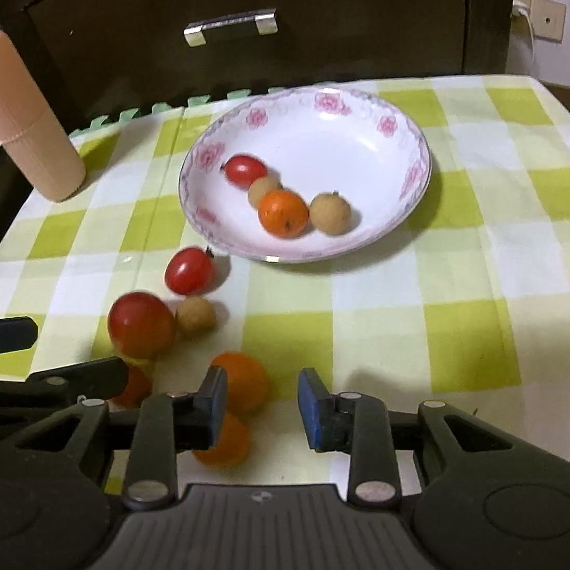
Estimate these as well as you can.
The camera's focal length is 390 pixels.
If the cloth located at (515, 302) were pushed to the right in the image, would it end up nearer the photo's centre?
no
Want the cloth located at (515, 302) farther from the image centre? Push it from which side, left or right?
left
